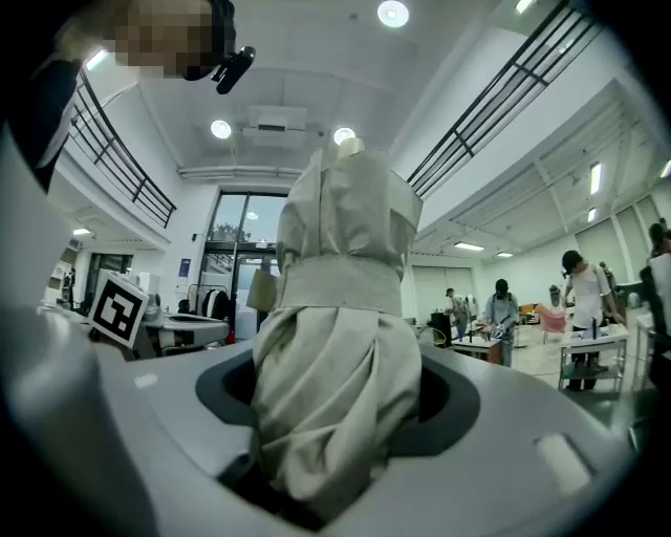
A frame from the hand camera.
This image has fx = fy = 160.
Q: distance camera the point at <209, 228>
Give it in millimetres.
A: about 3491 mm
Q: Which of the point at <293, 239> and the folded umbrella seen at <336, 347> is at the greater distance from the camera?
A: the point at <293, 239>
Q: Say which is nearer to the lens: the point at <269, 216> or the point at <226, 134>.
A: the point at <226, 134>
Q: If I drew a straight line from the point at <260, 377> to the folded umbrella seen at <336, 347>, how long would it be in millimetres?
A: about 43 mm
Q: How far does the camera sit from the point at <373, 166> in millimetres?
A: about 93 mm
Q: Does the point at <260, 377> lie beyond 30 mm of the camera? (yes/no)
A: yes
